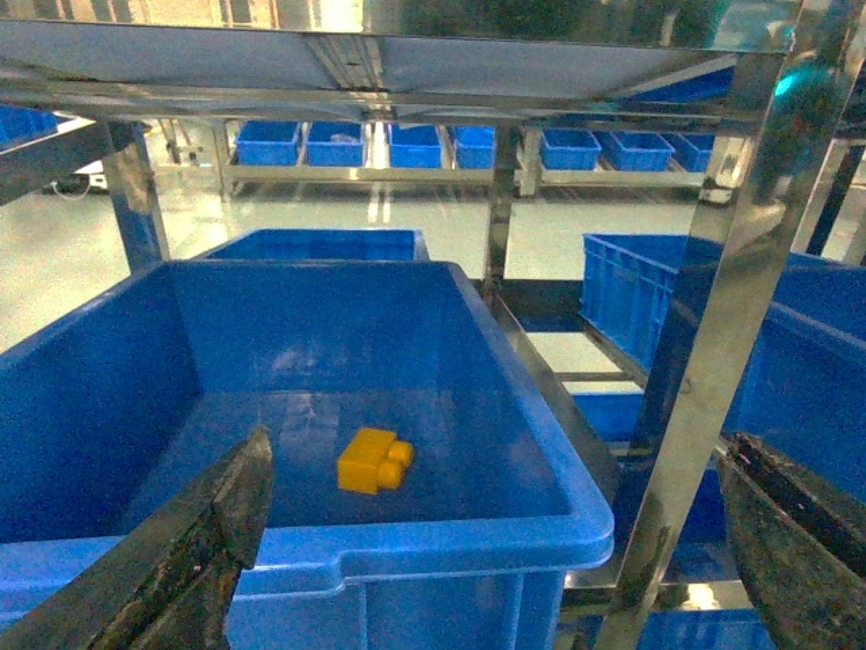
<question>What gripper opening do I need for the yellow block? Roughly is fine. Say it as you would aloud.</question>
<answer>seven centimetres</answer>
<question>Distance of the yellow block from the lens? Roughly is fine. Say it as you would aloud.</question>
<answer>fifty-one centimetres</answer>
